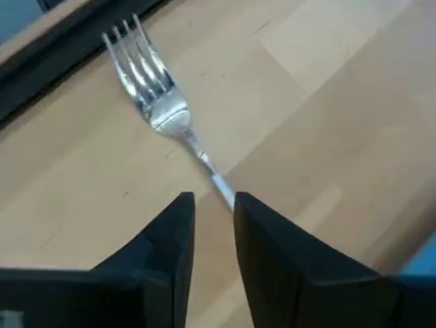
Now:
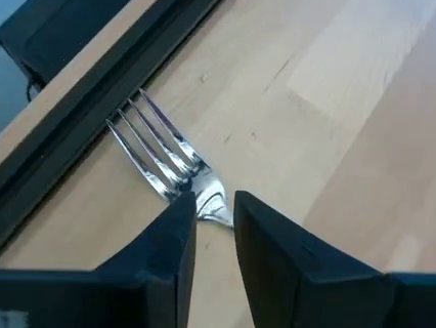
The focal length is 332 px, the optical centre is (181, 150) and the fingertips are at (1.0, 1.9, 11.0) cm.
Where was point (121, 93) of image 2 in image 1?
[119, 18]
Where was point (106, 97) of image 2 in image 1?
[106, 19]
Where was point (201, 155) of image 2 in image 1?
[173, 78]
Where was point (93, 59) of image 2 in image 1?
out of view
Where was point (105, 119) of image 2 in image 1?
[102, 36]
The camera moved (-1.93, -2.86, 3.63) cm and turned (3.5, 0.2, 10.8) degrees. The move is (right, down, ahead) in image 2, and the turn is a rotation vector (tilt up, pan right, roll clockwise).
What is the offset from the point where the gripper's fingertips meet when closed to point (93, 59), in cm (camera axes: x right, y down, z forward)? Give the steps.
Match in image 1: out of view, so can't triangulate
Depth ~ 15.2 cm
Right of the camera = (x - centre x) * depth / focal length = (93 - 181) * 15.2 / 332 = -4.0 cm
Down from the camera = (y - centre y) * depth / focal length = (59 - 150) * 15.2 / 332 = -4.2 cm
Offset = (right, down, depth) - fingertips = (-4.0, -4.2, 15.2) - (1.0, 1.9, 11.0) = (-5.0, -6.1, 4.2) cm
Between the fingers? no
